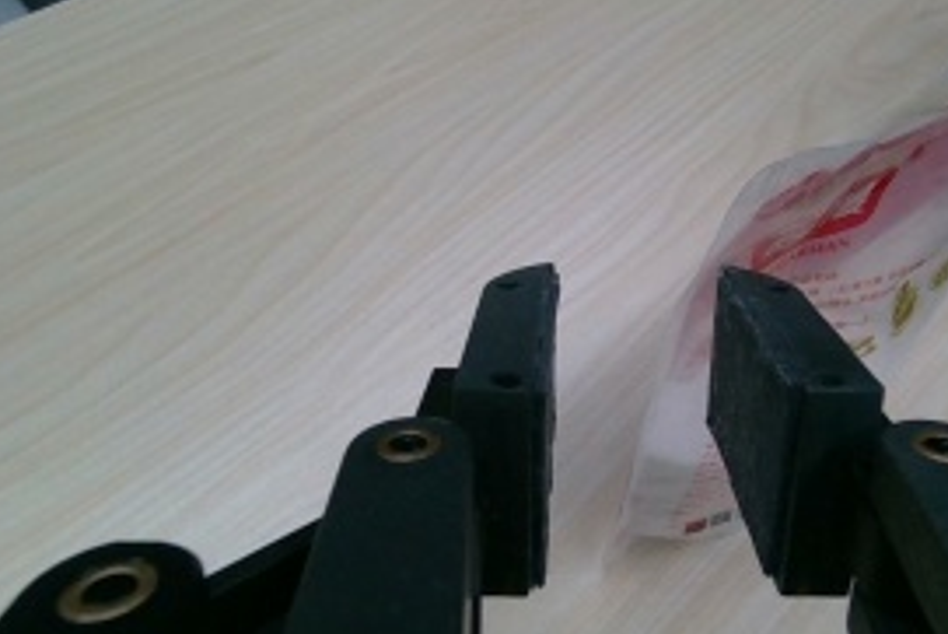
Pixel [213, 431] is 0.0 cm above the table.
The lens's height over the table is 28.0 cm.
